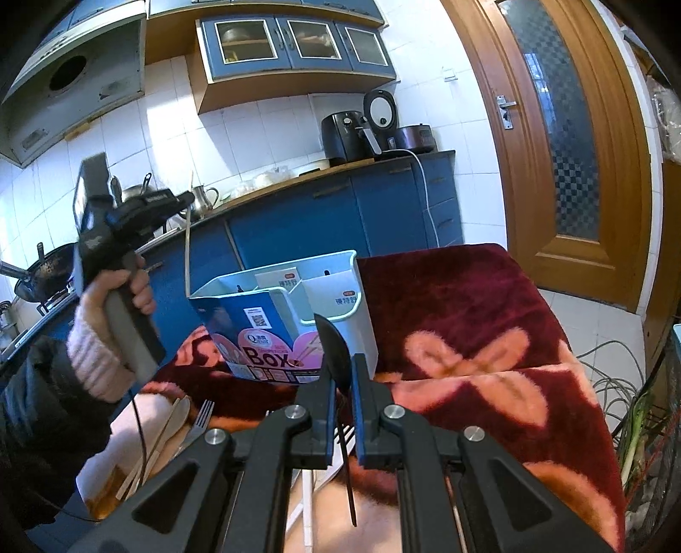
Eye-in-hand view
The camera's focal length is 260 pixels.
> The box seen at (276, 323) vs the air fryer seen at (342, 132): is the first one nearer the camera? Yes or no?
yes
> What depth does the camera see the black spoon seen at (336, 352) at? Tell me briefly.
Estimated at 0.106 m.
> Is the fork seen at (200, 421) more remote from the camera than point (265, 112)? Yes or no?
no
